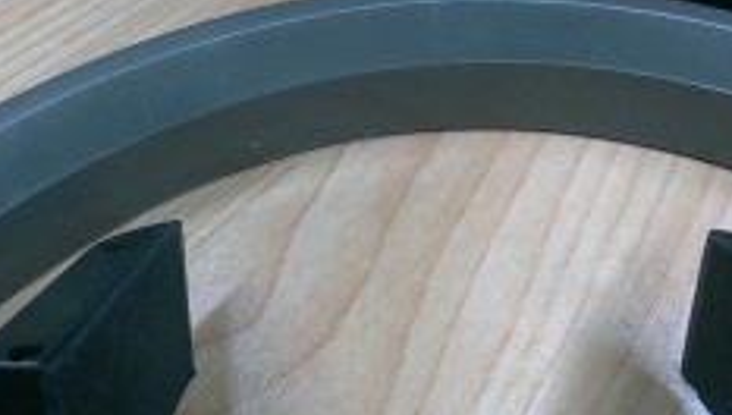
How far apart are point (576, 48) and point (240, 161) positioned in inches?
2.29

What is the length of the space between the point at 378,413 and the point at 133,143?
5.3 cm

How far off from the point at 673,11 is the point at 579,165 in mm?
29

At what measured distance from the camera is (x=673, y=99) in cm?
11.4

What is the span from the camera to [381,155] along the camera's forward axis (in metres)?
0.123

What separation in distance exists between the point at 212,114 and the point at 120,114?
0.013 meters

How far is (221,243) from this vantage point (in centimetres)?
11.2

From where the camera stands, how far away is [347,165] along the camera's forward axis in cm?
12.2

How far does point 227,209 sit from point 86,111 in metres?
0.028

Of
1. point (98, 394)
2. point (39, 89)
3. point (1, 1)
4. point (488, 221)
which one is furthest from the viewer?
point (1, 1)

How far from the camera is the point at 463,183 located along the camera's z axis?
0.120m

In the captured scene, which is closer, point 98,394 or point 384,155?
point 98,394

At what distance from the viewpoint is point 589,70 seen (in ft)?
0.365

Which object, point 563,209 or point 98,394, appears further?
point 563,209

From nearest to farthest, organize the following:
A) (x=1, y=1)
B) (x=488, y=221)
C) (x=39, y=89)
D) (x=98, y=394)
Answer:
1. (x=98, y=394)
2. (x=39, y=89)
3. (x=488, y=221)
4. (x=1, y=1)

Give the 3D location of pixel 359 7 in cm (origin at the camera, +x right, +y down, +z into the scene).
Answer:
(-0.1, -3.1, 10.7)

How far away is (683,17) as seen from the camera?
108 mm

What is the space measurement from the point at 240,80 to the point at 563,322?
0.206 feet

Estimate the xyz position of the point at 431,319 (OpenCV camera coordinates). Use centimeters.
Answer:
(1.0, 1.8, 10.7)

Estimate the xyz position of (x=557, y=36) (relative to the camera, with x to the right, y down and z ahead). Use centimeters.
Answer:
(3.1, -2.7, 11.0)

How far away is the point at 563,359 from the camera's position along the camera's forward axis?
0.104 m

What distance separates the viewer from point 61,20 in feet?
0.451
